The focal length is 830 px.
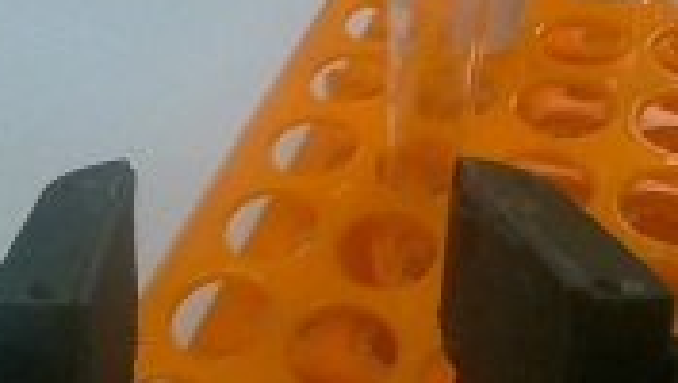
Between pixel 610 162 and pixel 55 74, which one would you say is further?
pixel 55 74

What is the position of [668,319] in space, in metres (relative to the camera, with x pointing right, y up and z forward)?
(0.029, -0.011, 0.077)

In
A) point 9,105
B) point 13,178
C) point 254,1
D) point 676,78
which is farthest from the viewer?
point 254,1

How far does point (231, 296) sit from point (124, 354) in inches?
2.46

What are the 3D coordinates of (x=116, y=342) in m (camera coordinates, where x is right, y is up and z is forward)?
(-0.023, -0.016, 0.084)

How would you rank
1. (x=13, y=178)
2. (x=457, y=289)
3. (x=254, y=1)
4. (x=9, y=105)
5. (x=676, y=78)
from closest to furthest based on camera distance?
1. (x=457, y=289)
2. (x=676, y=78)
3. (x=13, y=178)
4. (x=9, y=105)
5. (x=254, y=1)

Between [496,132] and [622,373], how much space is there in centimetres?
9.9

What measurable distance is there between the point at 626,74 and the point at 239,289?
0.09 metres

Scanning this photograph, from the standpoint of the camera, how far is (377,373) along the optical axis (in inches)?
5.38

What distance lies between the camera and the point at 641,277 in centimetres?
7.9

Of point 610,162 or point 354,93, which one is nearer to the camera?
point 610,162

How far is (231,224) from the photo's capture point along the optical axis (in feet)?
0.55

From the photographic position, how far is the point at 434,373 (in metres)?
0.13

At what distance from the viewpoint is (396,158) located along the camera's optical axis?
167mm

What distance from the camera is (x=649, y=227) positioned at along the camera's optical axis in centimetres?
15.6

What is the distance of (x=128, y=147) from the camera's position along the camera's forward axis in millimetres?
253

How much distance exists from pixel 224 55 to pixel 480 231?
0.20 meters

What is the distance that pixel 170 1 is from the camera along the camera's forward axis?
0.31 m

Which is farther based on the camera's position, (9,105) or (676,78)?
(9,105)

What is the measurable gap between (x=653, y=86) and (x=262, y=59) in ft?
0.45

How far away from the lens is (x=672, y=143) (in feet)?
0.56

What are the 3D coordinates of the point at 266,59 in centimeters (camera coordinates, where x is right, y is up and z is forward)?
(-2.5, 4.4, 27.8)
